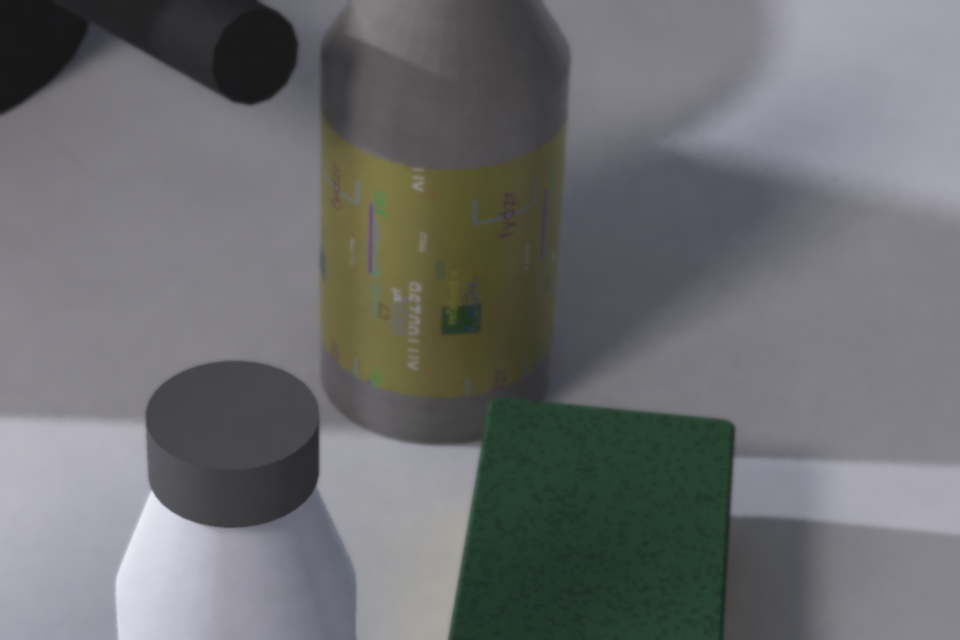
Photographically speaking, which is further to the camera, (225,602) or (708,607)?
(708,607)

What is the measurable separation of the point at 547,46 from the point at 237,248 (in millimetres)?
141

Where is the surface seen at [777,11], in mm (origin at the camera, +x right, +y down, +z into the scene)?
(91, -94, 849)

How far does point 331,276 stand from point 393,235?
1.17 inches

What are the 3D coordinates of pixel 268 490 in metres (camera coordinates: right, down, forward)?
(-0.036, 0.029, 0.472)

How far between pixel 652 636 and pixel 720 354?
0.481 ft

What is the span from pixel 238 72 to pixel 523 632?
0.135 metres

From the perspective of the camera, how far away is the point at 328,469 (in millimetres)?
669

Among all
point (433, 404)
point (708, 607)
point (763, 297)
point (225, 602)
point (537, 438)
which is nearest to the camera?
point (225, 602)

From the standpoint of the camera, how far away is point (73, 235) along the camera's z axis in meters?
0.742

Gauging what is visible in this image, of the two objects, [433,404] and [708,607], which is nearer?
[708,607]

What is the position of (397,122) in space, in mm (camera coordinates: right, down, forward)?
(-19, -44, 623)

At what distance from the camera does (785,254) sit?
74.7 cm

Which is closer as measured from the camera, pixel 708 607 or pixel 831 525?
pixel 708 607

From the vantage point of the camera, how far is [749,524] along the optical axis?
658 mm

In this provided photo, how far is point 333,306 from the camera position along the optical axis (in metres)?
0.670

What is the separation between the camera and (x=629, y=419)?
0.635 metres

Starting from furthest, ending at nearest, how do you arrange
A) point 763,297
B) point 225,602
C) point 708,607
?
point 763,297 > point 708,607 > point 225,602

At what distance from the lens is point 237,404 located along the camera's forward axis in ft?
1.579

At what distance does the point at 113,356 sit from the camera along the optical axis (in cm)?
70.1

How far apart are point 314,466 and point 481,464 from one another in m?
0.143

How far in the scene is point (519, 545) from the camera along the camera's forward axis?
59.9 centimetres

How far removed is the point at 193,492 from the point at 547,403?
0.588ft
